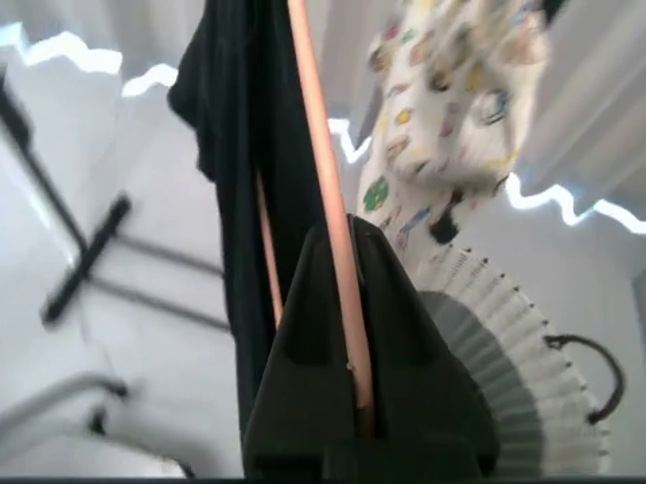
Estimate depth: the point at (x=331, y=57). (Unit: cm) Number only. 130.1
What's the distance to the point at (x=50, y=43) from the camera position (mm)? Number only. 1488
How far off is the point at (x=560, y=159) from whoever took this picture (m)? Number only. 1.394
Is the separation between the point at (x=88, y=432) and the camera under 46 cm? Nope
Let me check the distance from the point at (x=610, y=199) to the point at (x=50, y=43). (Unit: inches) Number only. 78.5
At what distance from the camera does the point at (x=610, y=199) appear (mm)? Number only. 1463
